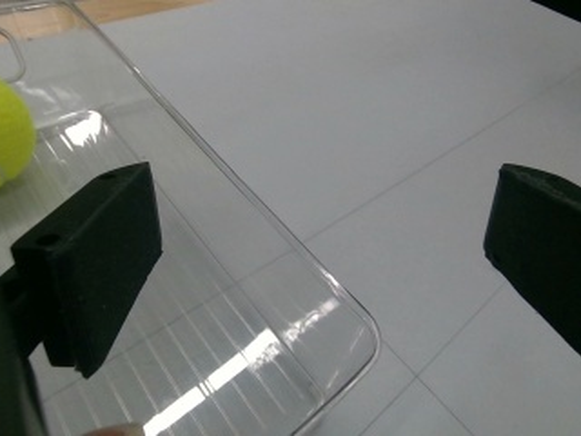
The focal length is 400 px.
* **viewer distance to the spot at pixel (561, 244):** 75 millimeters.
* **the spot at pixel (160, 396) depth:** 167 millimeters.
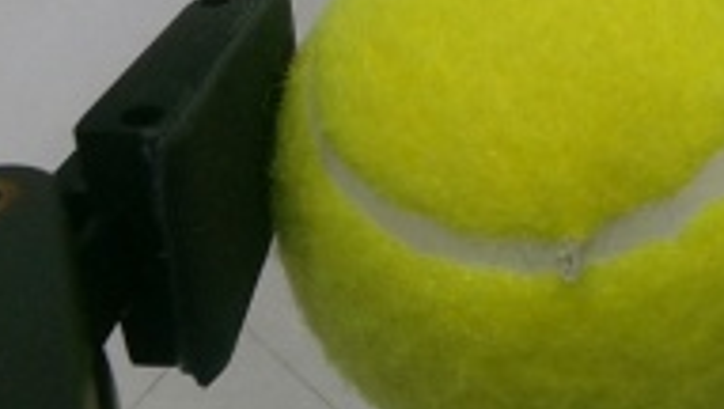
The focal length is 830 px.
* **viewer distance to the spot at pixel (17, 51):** 236 millimeters.
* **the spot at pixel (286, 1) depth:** 107 millimeters.
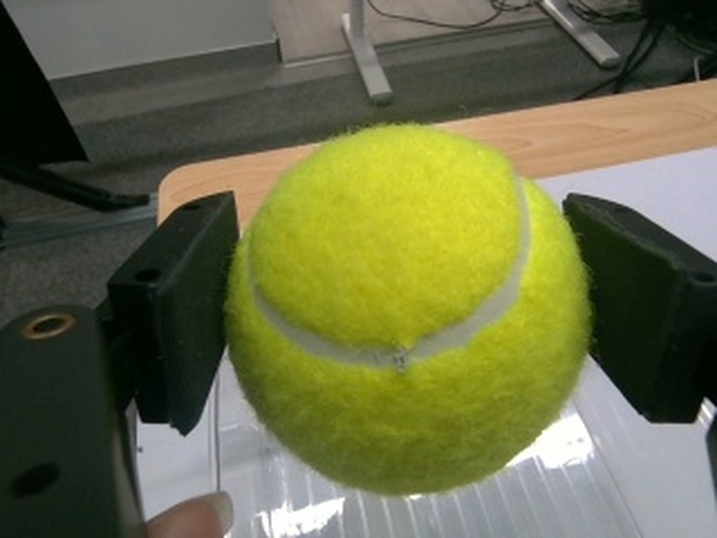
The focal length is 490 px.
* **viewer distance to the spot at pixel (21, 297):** 1060 millimeters.
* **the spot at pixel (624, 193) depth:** 322 millimeters.
